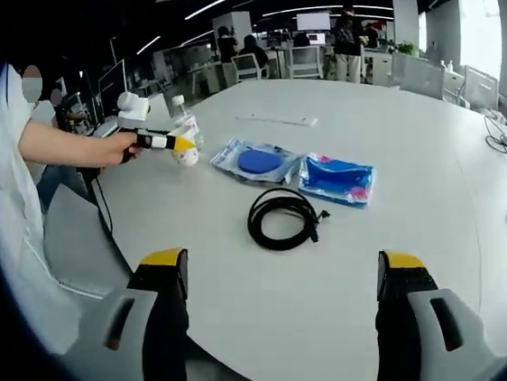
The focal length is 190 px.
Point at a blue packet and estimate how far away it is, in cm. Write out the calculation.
Pixel: (337, 180)
Edge pixels: (298, 173), (372, 188)
Size in pixels = √((372 - 298)² + (188 - 173)²) = 76 px
True size ≈ 14.0 cm
Distance = focal length × true size / size in pixels = 190 × 14.0 / 76 = 35.0 cm
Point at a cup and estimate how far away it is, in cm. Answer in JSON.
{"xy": [188, 155], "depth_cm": 41.4}
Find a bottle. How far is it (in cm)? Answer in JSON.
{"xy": [184, 116], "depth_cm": 43.7}
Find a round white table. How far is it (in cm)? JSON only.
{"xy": [408, 137], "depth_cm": 44.7}
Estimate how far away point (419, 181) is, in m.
0.317
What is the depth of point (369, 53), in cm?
237.8
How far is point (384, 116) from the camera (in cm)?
55.7
